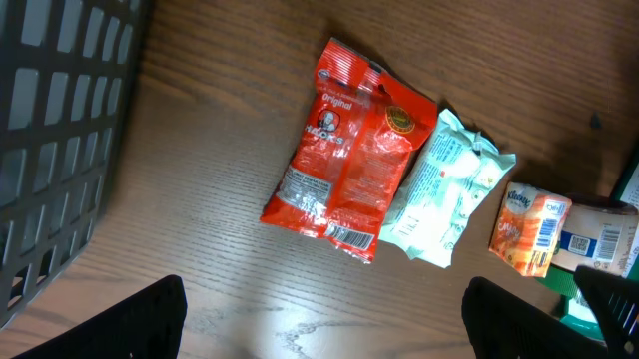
**Question:** If this photo were printed on thin paper and viewed from the front, which side would the pale green packet located at (457, 173) be on, right or left?
[A] left [B] right
**Answer:** B

**Question:** Rotating the image by a full turn, which half holds the pale green packet located at (457, 173), left or right?
[A] left [B] right
**Answer:** B

